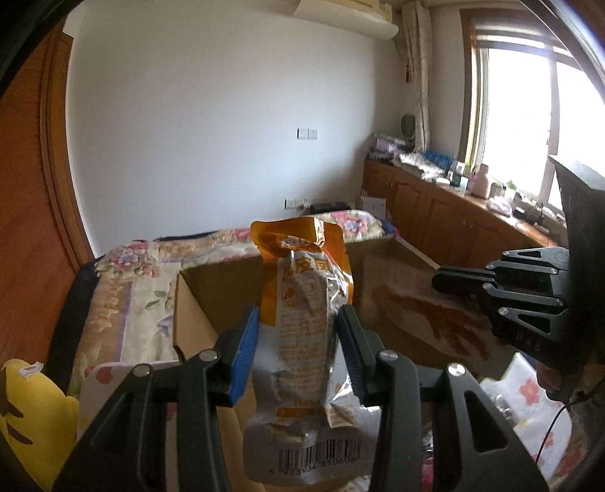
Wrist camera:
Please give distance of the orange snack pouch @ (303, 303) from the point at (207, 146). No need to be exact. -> 68 inches
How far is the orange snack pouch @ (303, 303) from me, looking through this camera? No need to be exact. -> 5 inches
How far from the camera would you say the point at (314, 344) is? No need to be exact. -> 4 inches
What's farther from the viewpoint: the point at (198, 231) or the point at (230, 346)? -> The point at (198, 231)
